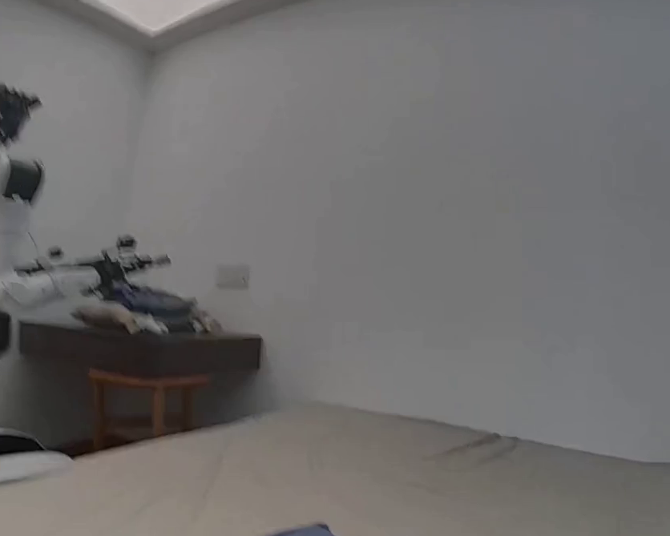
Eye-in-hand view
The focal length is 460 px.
Q: Give the depth of the spot at pixel (121, 187) relative to the camera. Measure in m. Digits only.
A: 2.25
Q: Give the depth of the spot at pixel (439, 95) relative to the camera. Measure in m. Digits only.
A: 1.64
Q: Give the depth of the spot at pixel (667, 480) relative to the camera. Measure in m. Digits only.
A: 0.98
Q: Give the depth of the spot at pixel (387, 328) relative to the camera. Measure in m. Digits only.
A: 1.61
Q: Give the depth of the spot at pixel (170, 247) relative to the camera. Measure in m. Digits only.
A: 2.11
Q: Give the depth of the spot at pixel (415, 415) relative to the camera. Measure in m. Digits only.
A: 1.51
Q: Tell me the distance between the camera and the spot at pixel (133, 407). Measure in m. Digits only.
A: 1.42
